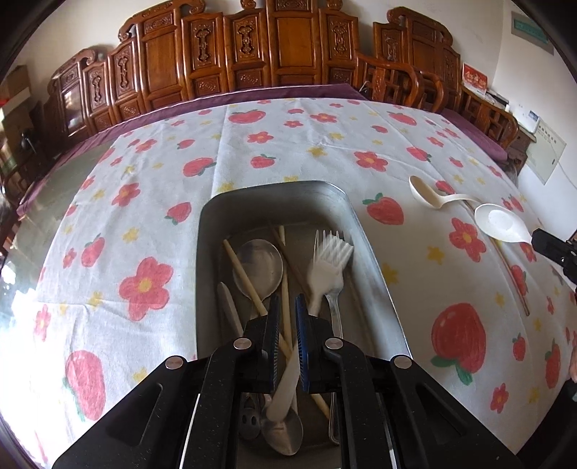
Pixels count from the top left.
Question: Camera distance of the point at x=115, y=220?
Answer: ~24.1 centimetres

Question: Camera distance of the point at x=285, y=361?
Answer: ~15.1 centimetres

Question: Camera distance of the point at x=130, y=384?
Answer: ~12.9 centimetres

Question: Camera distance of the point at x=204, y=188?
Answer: ~26.7 centimetres

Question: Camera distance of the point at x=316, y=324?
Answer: ~9.6 centimetres

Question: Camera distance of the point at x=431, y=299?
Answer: ~17.7 centimetres

